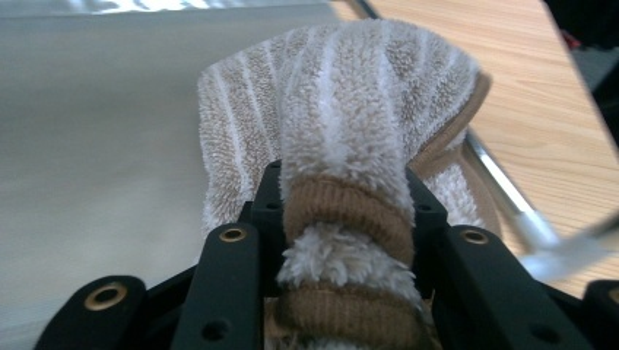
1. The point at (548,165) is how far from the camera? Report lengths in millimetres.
Estimated at 169 mm.
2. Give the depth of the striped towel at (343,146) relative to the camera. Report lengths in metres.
Somewhere near 0.078 m.
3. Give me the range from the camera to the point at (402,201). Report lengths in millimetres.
73 mm or so.
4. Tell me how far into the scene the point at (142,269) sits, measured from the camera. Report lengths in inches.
The point at (142,269) sits about 4.7 in away.
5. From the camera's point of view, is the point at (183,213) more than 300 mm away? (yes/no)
No.
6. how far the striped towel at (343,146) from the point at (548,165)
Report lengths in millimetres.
The distance is about 151 mm.
